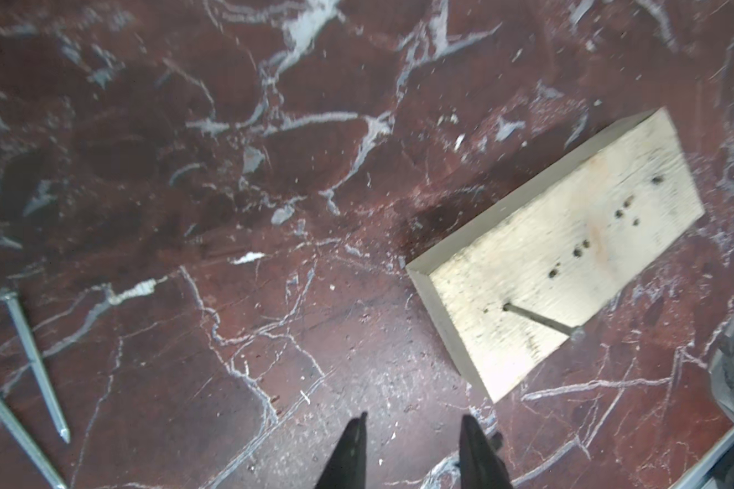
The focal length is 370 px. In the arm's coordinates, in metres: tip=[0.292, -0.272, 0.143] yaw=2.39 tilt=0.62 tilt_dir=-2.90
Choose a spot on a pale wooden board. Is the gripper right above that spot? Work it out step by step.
Pale wooden board: at (491, 266)
Where the gripper would land: (330, 323)
Gap right in the image ≈ 0.081 m
Gap up in the image ≈ 0.031 m
Image right, in the arm's axes = (cos(yaw), sin(yaw)) = (cos(2.39), sin(2.39)) = (-0.731, 0.683)
Image up, in the arm's axes = (-sin(yaw), cos(yaw)) = (-0.683, -0.731)
Move = gap right × image right + gap up × image up = 0.081 × (-0.731, 0.683) + 0.031 × (-0.683, -0.731) = (-0.080, 0.033) m
New position = tip + move = (0.292, -0.272) + (-0.080, 0.033) = (0.212, -0.239) m
Distance to move = √((-0.080)² + 0.033²) = 0.087 m
Lined up (within 0.02 m)? 0.087 ≥ 0.02, so no
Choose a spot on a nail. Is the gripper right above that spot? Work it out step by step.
Nail: at (11, 296)
Where the gripper would land: (330, 323)
Gap right in the image ≈ -0.139 m
Gap up in the image ≈ 0.022 m
Image right, in the arm's axes = (cos(yaw), sin(yaw)) = (cos(2.39), sin(2.39)) = (-0.731, 0.683)
Image up, in the arm's axes = (-sin(yaw), cos(yaw)) = (-0.683, -0.731)
Move = gap right × image right + gap up × image up = -0.139 × (-0.731, 0.683) + 0.022 × (-0.683, -0.731) = (0.087, -0.111) m
New position = tip + move = (0.292, -0.272) + (0.087, -0.111) = (0.379, -0.383) m
Distance to move = √(0.087² + (-0.111)²) = 0.141 m
Lined up (within 0.02 m)? 0.141 ≥ 0.02, so no
